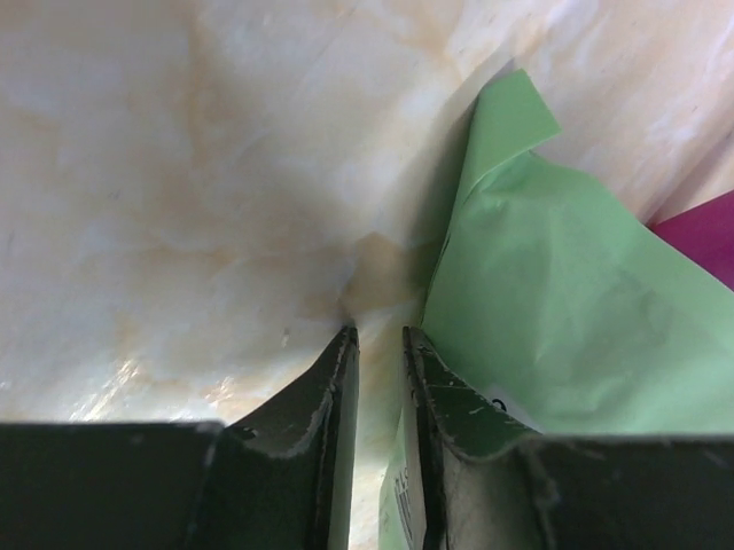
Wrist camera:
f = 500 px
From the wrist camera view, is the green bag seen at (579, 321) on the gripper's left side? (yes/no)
No.
